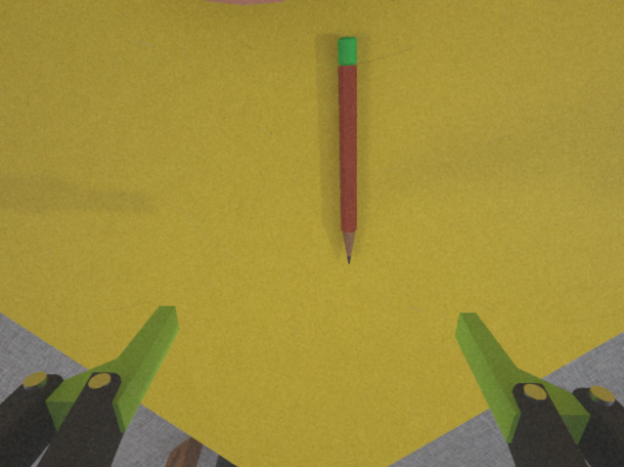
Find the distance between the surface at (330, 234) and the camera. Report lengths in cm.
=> About 19.6 cm
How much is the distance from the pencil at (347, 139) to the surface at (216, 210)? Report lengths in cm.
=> About 7.5 cm
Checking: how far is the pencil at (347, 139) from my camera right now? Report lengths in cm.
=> About 16.9 cm
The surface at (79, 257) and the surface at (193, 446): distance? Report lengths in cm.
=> About 121.0 cm
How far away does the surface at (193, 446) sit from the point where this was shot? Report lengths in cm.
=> About 118.9 cm
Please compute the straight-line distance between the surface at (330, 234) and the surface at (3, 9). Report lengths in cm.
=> About 17.1 cm
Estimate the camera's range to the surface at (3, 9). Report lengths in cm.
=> About 15.7 cm
